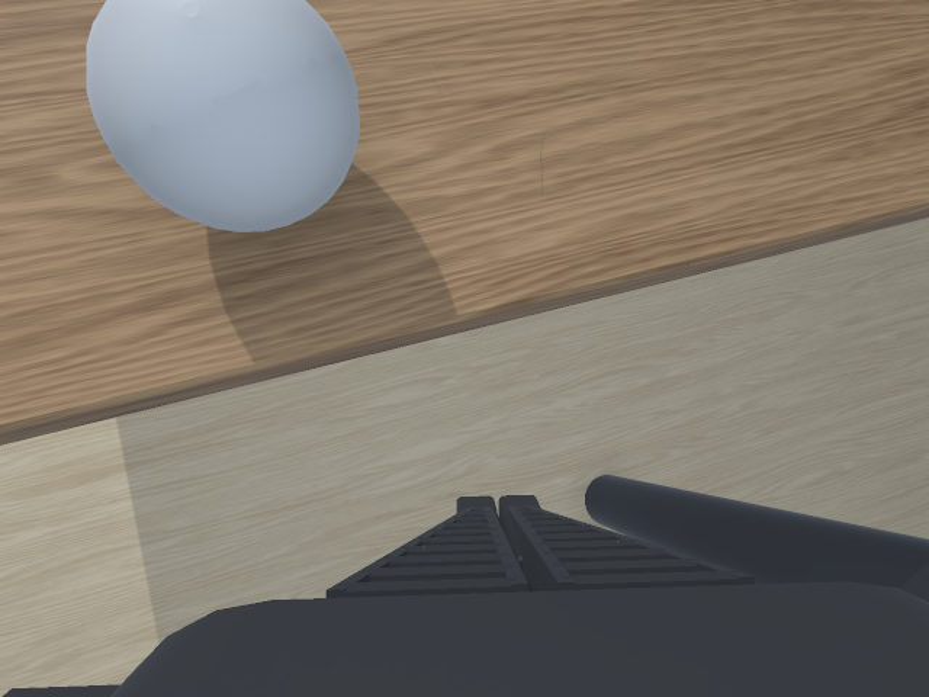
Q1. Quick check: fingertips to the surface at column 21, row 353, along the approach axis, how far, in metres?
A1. roughly 0.037 metres

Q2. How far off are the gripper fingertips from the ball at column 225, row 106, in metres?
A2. roughly 0.110 metres

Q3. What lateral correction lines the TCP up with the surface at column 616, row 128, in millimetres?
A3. 51 millimetres to the right

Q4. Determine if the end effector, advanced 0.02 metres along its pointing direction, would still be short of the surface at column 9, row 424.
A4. yes

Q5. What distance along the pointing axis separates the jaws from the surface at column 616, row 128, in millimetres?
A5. roughly 77 millimetres

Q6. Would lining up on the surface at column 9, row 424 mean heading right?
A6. no

